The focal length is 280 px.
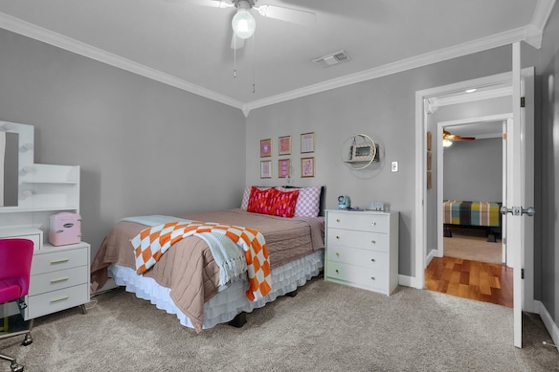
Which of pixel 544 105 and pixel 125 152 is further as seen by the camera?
pixel 125 152

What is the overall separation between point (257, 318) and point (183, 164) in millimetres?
2261

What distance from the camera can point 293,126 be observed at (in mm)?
4084

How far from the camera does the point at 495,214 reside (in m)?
5.72

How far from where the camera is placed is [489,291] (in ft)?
9.64

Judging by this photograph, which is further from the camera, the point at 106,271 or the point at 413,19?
the point at 106,271

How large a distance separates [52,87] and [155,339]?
2428mm

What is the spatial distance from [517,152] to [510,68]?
52.0 inches

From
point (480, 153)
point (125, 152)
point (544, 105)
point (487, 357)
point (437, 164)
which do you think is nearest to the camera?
point (487, 357)

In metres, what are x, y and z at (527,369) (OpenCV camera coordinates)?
(1.44, 1.07, 1.63)

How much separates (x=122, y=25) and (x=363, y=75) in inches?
99.8

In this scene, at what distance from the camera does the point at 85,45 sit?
2.78 meters

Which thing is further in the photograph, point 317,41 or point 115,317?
point 317,41

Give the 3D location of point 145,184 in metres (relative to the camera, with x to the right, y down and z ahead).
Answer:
(-1.57, -0.02, 3.32)

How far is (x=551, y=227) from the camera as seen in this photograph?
204 cm

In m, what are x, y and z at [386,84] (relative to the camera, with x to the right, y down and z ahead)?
(1.22, -1.16, 3.30)

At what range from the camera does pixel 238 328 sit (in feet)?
6.95

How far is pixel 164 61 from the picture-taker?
3.13 m

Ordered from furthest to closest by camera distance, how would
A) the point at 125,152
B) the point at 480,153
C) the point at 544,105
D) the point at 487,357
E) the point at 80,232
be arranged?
1. the point at 480,153
2. the point at 125,152
3. the point at 80,232
4. the point at 544,105
5. the point at 487,357

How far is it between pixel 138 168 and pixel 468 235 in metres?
6.71

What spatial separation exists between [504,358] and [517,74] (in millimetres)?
1788

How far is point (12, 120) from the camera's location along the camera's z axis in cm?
241

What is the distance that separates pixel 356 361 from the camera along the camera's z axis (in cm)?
171
